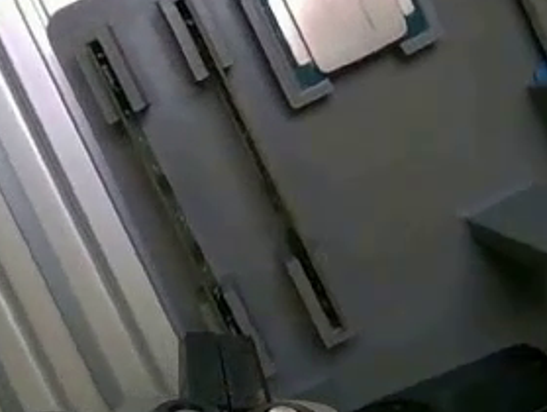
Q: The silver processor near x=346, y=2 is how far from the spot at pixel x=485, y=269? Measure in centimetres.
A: 12.0 centimetres
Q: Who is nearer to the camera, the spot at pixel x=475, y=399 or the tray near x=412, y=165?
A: the spot at pixel x=475, y=399
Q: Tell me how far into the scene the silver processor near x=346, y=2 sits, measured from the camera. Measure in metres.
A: 0.292 metres
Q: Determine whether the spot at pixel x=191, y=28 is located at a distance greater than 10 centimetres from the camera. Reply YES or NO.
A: YES
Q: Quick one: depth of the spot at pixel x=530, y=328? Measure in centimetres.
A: 33.1 centimetres
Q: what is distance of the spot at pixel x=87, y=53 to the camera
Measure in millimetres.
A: 275 millimetres
